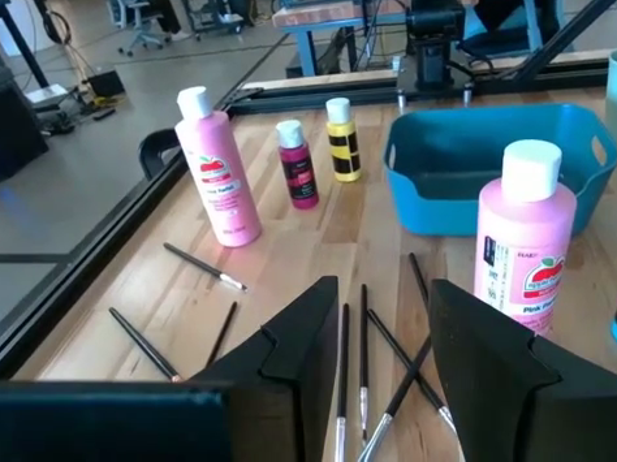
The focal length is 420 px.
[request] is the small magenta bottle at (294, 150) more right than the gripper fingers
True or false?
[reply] False.
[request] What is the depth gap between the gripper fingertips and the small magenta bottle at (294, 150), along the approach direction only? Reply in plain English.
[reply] In the pointing direction, the distance still to close between the jaws and the small magenta bottle at (294, 150) is 36.1 cm.
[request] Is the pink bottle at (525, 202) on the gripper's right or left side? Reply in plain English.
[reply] Aligning the TCP with the pink bottle at (525, 202) requires a shift to the right.
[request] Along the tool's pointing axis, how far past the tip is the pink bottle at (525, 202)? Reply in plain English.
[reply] Along the gripper's pointing direction, the pink bottle at (525, 202) lies ahead of the fingertips by 11.5 cm.
